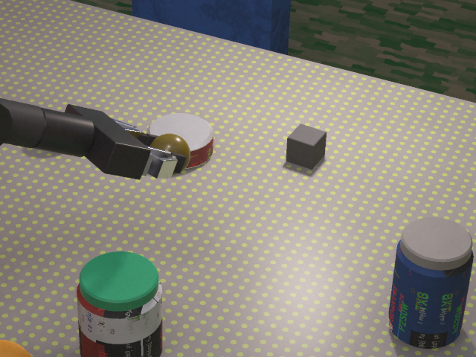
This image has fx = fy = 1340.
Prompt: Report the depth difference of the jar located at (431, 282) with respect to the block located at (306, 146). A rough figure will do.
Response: -1 ft

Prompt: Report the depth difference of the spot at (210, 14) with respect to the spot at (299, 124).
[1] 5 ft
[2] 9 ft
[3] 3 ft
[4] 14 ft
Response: 1

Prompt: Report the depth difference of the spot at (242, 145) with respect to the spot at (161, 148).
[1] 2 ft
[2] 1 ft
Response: 2

